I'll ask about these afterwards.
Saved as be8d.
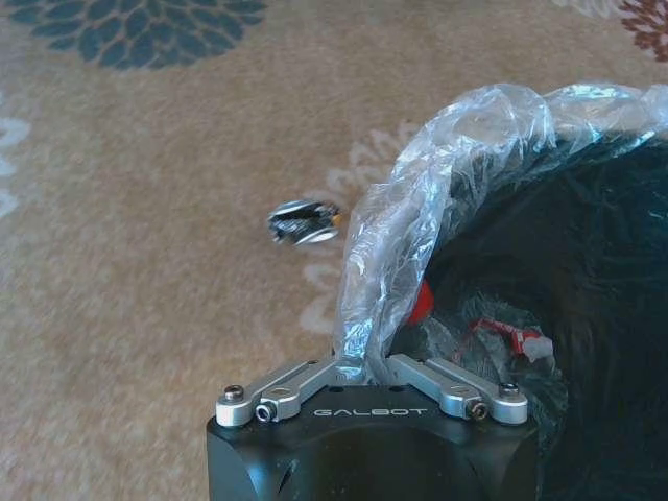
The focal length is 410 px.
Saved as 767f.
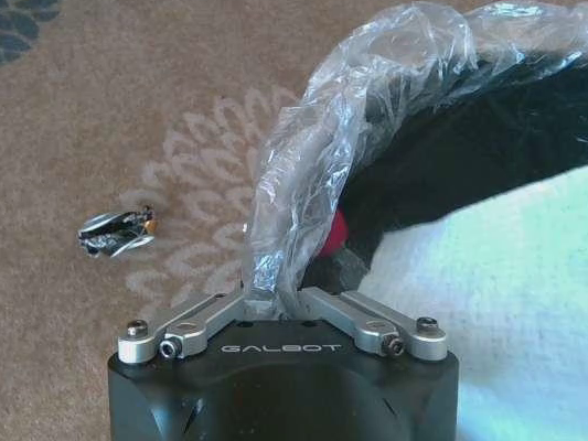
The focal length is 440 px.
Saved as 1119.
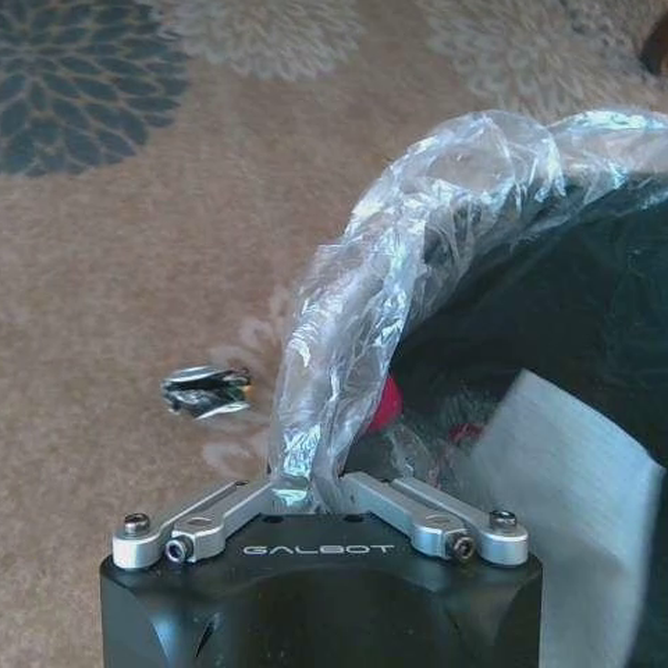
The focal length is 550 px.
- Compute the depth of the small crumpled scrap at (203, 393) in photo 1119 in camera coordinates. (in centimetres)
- Approx. 46.6 cm.
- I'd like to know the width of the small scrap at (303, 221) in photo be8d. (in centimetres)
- Approx. 4.7 cm.
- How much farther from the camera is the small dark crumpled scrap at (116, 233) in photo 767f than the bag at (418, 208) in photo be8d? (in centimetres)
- 27.4 cm.
